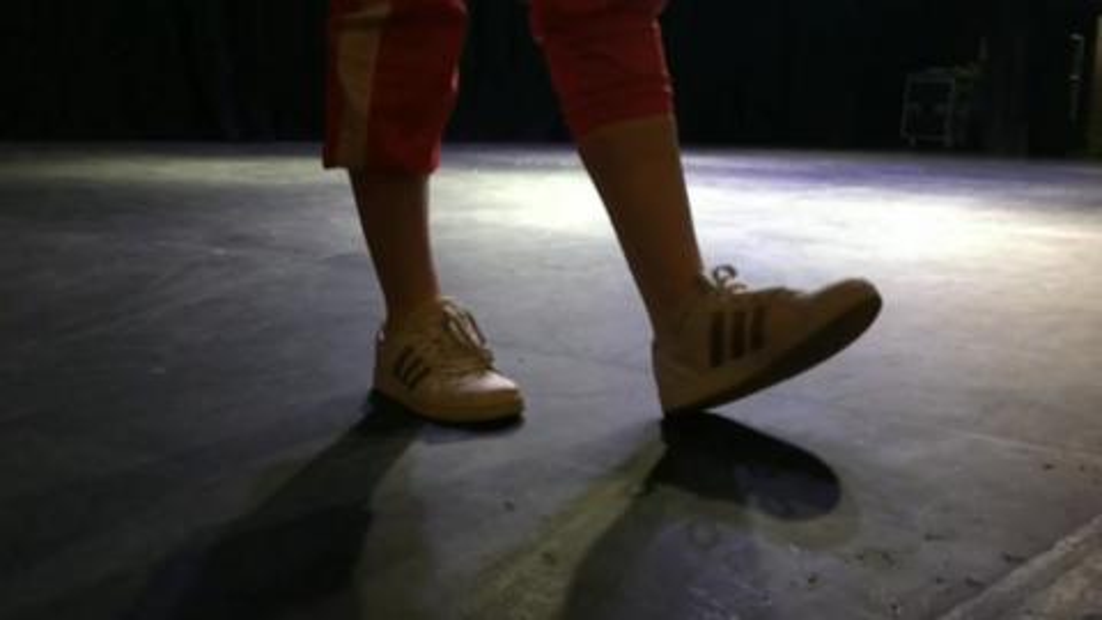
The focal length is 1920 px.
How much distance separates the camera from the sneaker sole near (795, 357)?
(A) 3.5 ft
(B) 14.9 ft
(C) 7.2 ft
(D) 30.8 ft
C
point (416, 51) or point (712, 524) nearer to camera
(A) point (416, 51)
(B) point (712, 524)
B
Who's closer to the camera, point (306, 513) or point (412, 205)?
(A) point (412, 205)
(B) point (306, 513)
B
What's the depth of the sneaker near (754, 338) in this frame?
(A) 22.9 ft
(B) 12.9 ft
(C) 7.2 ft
C
